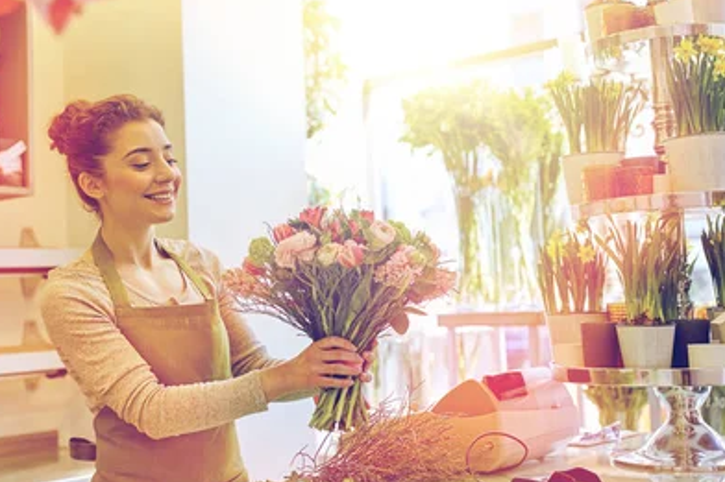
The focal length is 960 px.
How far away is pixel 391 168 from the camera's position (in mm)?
4538

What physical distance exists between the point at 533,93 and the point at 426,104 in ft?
1.29

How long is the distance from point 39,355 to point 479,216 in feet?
5.49

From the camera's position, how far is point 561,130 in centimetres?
350

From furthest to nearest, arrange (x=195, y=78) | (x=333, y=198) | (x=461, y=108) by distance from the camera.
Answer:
(x=333, y=198), (x=461, y=108), (x=195, y=78)

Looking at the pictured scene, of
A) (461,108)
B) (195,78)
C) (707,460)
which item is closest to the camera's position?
(707,460)

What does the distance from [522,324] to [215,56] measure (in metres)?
1.41

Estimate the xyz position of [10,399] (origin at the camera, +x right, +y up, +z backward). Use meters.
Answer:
(-1.08, -0.49, -2.90)

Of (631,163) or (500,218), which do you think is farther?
(500,218)

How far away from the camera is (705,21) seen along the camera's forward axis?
194 centimetres

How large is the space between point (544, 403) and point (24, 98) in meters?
1.71

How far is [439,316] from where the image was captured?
3623 mm

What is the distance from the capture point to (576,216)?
1.90 meters

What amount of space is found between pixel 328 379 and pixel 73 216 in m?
1.86

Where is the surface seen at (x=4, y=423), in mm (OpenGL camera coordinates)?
(-1089, -557, -2876)

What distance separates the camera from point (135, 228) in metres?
1.97

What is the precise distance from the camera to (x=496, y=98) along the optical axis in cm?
349

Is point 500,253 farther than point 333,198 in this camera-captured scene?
No

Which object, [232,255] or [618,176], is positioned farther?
[232,255]

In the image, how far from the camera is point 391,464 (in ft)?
4.76

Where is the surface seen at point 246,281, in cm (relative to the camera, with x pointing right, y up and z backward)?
(-19, -7, -154)

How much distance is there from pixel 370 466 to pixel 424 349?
2418mm

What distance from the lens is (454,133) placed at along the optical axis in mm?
3553
